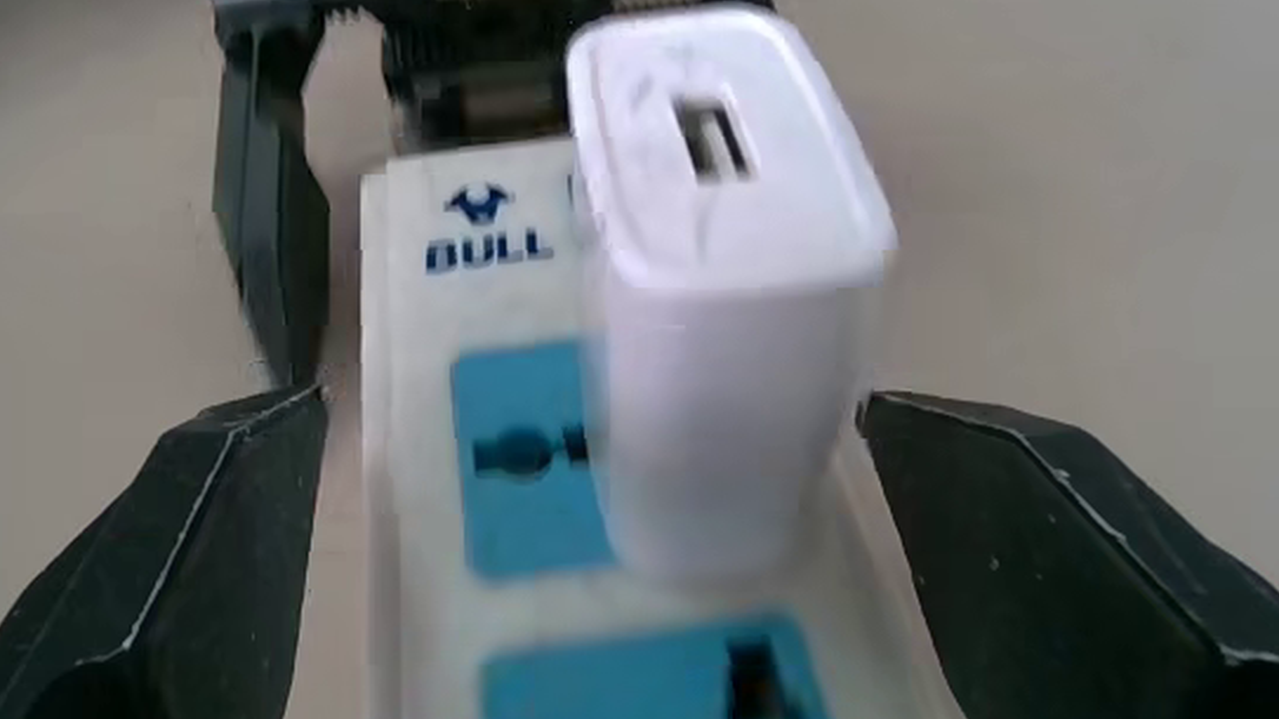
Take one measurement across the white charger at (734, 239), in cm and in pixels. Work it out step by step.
Actual size ≈ 6.5 cm
Edges: (721, 9), (755, 571)
Size in the image = √((755 - 721)² + (571 - 9)²) = 563 px
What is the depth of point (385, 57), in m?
0.18
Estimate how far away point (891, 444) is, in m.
0.10
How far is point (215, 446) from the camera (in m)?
0.07
